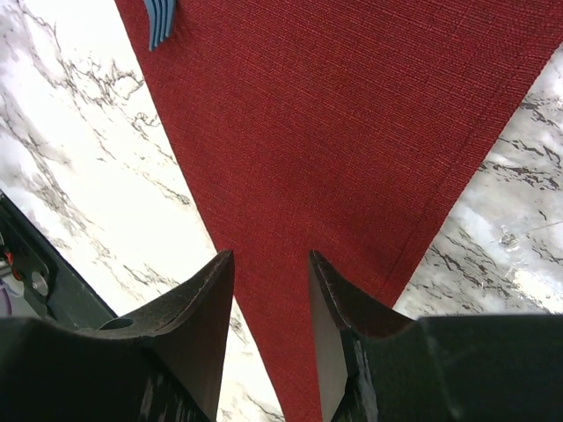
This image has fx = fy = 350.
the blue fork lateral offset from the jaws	left: 5.9 centimeters
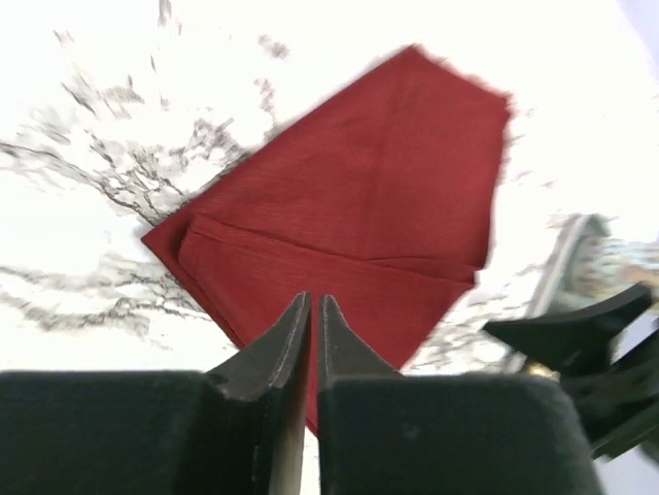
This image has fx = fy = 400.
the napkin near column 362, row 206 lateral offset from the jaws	right: 3.0 centimeters
